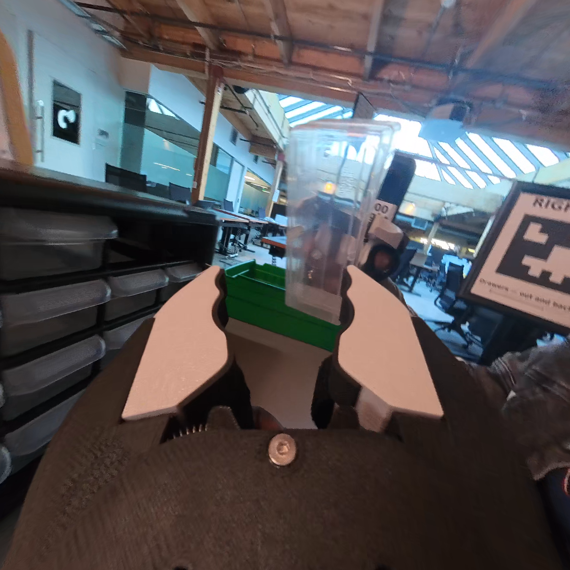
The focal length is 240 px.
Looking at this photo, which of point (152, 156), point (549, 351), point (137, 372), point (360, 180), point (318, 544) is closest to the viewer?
point (318, 544)

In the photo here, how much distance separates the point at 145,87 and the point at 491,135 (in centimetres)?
578.2

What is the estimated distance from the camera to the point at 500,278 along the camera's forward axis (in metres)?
0.575

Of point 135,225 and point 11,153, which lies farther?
point 11,153

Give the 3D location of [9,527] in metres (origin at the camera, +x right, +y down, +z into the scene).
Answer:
(-0.175, 0.154, 0.152)

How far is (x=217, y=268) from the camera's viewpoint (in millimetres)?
118

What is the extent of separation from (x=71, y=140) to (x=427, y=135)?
18.438 feet

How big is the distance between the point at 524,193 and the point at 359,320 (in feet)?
2.474

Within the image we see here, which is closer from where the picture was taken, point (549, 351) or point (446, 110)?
point (549, 351)

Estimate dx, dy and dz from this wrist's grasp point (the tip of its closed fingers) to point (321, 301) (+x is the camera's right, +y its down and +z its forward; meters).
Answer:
(0.029, 0.023, 0.041)

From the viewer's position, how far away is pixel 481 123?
338.9cm

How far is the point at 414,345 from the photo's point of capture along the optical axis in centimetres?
7.8

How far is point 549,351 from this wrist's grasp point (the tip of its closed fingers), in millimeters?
358

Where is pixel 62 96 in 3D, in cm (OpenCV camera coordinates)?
(-345.0, -292.5, 370.7)

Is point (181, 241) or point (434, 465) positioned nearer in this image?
point (434, 465)

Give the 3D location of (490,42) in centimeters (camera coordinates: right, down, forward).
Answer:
(213.5, -252.1, 248.7)

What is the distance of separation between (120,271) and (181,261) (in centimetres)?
7.4

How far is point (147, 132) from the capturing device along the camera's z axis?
468.4cm

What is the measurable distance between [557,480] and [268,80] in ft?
16.825

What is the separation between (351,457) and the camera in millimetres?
48

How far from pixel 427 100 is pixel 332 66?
4.972 ft

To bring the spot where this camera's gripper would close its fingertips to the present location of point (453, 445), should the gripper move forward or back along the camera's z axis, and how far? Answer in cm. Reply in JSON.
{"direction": "back", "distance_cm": 9.0}

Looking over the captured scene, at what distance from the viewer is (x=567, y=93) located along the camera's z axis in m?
2.927

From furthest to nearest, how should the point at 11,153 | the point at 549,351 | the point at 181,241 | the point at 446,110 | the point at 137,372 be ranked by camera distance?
the point at 446,110, the point at 11,153, the point at 549,351, the point at 181,241, the point at 137,372

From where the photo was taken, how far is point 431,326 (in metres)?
3.657

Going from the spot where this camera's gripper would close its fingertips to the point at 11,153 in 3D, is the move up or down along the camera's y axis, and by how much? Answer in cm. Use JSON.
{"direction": "up", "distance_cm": 15.9}

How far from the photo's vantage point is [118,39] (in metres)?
3.899
